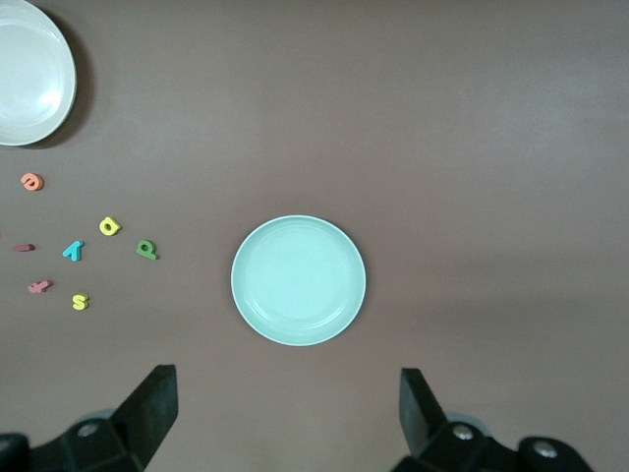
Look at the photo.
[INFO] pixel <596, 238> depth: 56 cm
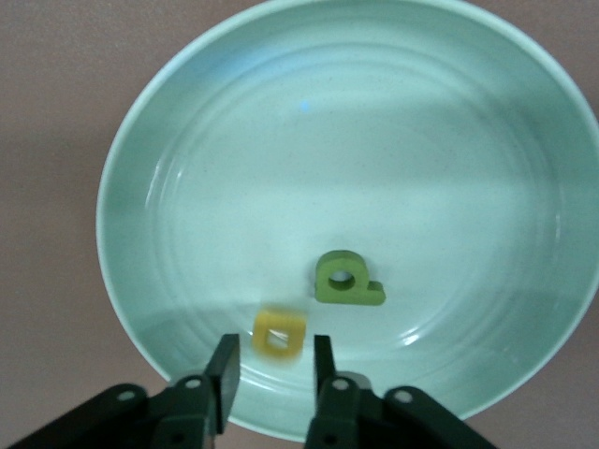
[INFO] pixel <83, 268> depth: 18 cm
